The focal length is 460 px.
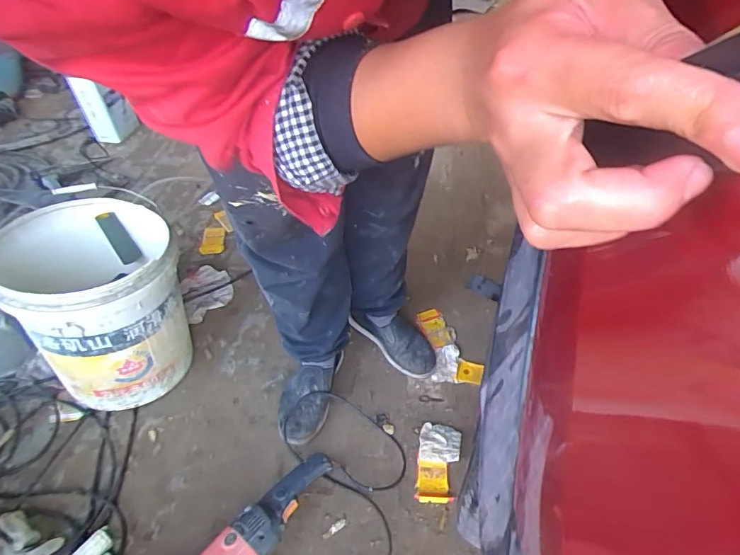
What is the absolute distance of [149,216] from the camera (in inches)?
38.49

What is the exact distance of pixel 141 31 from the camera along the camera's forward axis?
0.247m

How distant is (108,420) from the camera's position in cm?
102.8

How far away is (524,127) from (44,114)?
2237mm

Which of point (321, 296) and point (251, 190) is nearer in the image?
point (251, 190)

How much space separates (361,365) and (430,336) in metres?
0.195

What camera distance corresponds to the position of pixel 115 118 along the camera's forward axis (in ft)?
5.721

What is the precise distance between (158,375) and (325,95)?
0.904 meters

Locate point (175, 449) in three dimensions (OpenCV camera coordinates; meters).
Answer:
(-0.403, 0.359, 0.994)

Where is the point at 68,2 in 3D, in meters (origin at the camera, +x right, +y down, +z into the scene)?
(-0.136, -0.125, 0.219)

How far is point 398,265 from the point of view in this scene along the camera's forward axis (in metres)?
1.001

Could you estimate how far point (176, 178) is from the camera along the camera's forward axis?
1656mm

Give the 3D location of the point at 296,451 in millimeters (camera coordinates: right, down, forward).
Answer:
(-151, 362, 969)

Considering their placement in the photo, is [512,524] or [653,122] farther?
[512,524]

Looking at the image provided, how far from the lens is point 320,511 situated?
3.007 ft

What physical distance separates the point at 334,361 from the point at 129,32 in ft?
2.880

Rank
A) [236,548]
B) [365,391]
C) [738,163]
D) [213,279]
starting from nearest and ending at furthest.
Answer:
[738,163] < [236,548] < [365,391] < [213,279]

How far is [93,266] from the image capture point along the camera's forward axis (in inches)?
38.27

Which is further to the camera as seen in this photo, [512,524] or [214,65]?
[512,524]

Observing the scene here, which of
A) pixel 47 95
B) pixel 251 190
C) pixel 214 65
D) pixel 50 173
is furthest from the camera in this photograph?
pixel 47 95

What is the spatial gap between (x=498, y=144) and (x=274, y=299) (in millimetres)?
782

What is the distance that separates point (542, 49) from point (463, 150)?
1.751 m

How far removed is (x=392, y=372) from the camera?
44.41 inches
